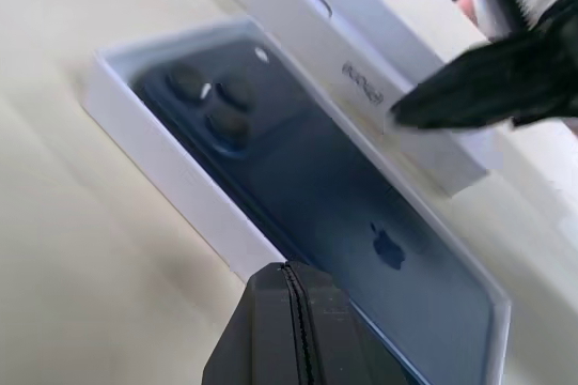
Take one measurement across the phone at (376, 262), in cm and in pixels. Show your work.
Physical size ≈ 15.7 cm
Opposite edges: (188, 55), (483, 379)
Apparent size = √((483 - 188)² + (379 - 55)²) = 438 px
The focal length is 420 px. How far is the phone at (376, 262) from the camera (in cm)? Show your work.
Distance = focal length × physical size / apparent size = 420 × 15.7 / 438 = 15.1 cm
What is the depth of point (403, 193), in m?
0.186
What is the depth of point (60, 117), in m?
0.132
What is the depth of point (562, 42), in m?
0.164
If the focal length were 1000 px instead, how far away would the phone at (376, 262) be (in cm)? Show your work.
Distance = focal length × physical size / apparent size = 1000 × 15.7 / 438 = 35.8 cm
